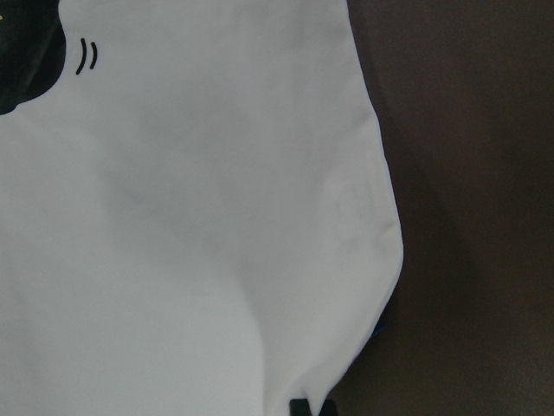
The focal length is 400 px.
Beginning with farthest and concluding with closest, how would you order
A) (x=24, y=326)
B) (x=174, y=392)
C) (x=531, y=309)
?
(x=24, y=326) > (x=174, y=392) > (x=531, y=309)

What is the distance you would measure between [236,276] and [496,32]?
0.188 metres

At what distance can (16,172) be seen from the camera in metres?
0.255

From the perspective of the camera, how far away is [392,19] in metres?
0.214

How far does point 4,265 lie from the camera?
25.4 cm

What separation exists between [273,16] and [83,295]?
20.0cm

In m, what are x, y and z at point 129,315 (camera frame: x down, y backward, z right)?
(0.064, -0.238, -0.088)

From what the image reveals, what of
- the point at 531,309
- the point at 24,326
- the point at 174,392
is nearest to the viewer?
the point at 531,309

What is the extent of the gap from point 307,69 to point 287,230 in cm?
8.9

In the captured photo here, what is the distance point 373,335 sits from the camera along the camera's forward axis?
0.696ft

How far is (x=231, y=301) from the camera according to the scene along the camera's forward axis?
0.226 meters

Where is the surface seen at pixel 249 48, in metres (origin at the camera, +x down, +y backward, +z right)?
(-0.090, -0.228, -0.016)

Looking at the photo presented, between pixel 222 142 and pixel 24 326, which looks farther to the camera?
pixel 24 326

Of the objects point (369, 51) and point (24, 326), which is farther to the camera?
point (24, 326)

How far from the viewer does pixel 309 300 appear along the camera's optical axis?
215mm

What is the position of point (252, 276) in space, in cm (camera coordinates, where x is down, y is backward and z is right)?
(3.9, -22.4, -1.4)

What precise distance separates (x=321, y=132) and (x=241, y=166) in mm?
49

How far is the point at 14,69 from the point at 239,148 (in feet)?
0.515

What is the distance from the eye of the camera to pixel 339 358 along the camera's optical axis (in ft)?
0.625

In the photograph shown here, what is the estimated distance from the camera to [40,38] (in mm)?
252

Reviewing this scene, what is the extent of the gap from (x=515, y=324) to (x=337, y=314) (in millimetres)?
89

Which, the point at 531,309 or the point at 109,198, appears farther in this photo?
the point at 109,198

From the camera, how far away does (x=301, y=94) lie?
22.1 centimetres
